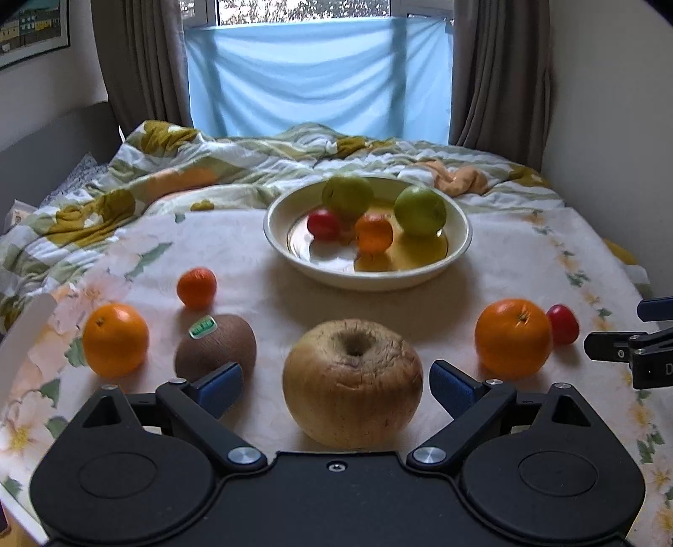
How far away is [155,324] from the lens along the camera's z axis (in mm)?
235

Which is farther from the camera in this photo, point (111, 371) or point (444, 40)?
point (444, 40)

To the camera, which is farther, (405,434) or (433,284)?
(433,284)

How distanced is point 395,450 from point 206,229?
312 mm

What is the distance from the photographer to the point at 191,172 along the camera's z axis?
81.2cm

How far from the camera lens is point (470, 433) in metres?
0.069

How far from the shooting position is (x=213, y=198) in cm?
72.8

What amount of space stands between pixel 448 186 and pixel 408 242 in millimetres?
602

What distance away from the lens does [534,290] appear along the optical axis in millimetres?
255

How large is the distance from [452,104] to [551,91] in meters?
0.473

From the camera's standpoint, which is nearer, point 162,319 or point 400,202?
point 162,319

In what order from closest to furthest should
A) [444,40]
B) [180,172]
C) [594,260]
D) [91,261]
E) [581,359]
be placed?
[581,359], [594,260], [91,261], [180,172], [444,40]

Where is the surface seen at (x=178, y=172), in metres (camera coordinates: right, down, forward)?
(-0.473, -0.361, 0.804)

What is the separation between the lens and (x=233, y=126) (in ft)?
4.585

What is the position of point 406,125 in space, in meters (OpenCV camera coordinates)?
(0.338, -0.819, 1.346)

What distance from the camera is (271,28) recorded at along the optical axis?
1.048 metres

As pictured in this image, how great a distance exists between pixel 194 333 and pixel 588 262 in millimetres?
406

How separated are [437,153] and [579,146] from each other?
0.573 meters

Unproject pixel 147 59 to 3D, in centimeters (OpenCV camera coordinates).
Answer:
(-89.0, -109.6, 95.4)

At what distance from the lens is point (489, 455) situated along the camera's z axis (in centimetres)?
5.7

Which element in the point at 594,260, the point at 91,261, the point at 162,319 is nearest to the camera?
the point at 162,319

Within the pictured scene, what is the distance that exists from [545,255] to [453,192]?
56.1 centimetres

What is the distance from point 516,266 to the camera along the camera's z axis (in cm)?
28.2
